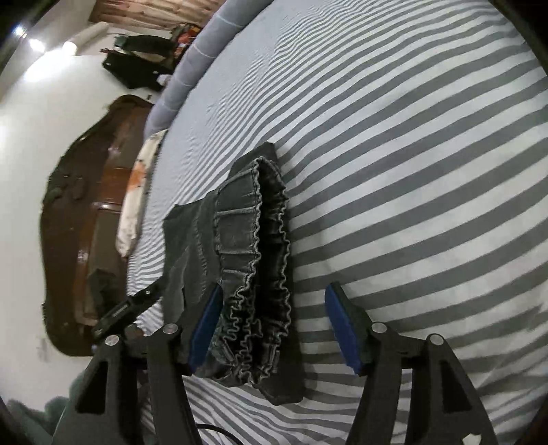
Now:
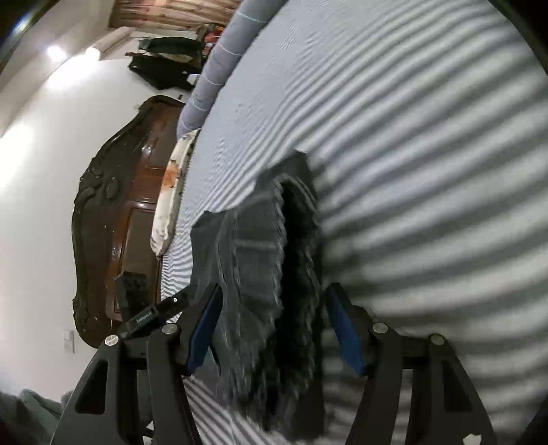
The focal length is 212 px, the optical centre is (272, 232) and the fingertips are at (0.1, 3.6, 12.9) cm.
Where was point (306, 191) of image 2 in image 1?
[276, 169]
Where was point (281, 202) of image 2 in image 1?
[257, 175]
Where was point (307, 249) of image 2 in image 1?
[279, 218]
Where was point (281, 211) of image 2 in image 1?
[258, 182]
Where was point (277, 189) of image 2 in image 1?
[255, 165]
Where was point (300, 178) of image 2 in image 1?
[271, 159]
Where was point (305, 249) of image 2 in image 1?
[278, 216]
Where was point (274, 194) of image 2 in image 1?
[252, 169]
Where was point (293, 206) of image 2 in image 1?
[265, 183]
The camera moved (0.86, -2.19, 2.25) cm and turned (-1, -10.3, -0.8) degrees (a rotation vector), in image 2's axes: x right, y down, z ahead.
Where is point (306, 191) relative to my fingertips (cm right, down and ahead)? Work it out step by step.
Same point in image 1: (276, 169)
Lens distortion: small
With the camera's turn undone = (276, 169) rotated by (1, 10.3, 0.8) degrees = (316, 164)
Shift in y = 164 - 191 = -27 px
Pixels from centre = 164 - 232 = -68 px
Depth = (focal length * move down - pixels from centre * move ahead) / shift = (212 * (-2.19) - (-68) * 2.25) / (-27) = (-464.28 - (-153)) / (-27) = -311.28 / (-27) = 11.5 cm
Right of the camera = (x - centre x) * depth / focal length = (306 - 272) * 11.5 / 212 = 1.8 cm
Down from the camera = (y - centre y) * depth / focal length = (191 - 232) * 11.5 / 212 = -2.2 cm
From the fingertips = (right, down, depth) - fingertips = (1.8, -2.2, 11.5) - (0.1, 3.6, 12.9) = (1.7, -5.8, -1.4) cm
Between the fingers? no
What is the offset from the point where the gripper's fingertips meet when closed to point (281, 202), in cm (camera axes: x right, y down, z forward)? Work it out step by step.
Same point in image 1: (257, 175)
Lens distortion: small
With the camera's turn undone = (257, 175) rotated by (1, 10.3, 0.8) degrees = (296, 171)
Shift in y = 171 - 202 = -31 px
Pixels from centre = 171 - 232 = -61 px
Depth = (focal length * move down - pixels from centre * move ahead) / shift = (212 * (-2.19) - (-61) * 2.25) / (-31) = (-464.28 - (-137.25)) / (-31) = -327.03 / (-31) = 10.5 cm
Right of the camera = (x - centre x) * depth / focal length = (281 - 272) * 10.5 / 212 = 0.4 cm
Down from the camera = (y - centre y) * depth / focal length = (202 - 232) * 10.5 / 212 = -1.5 cm
From the fingertips = (right, down, depth) - fingertips = (0.4, -1.5, 10.5) - (0.1, 3.6, 12.9) = (0.3, -5.1, -2.4) cm
Between the fingers? no
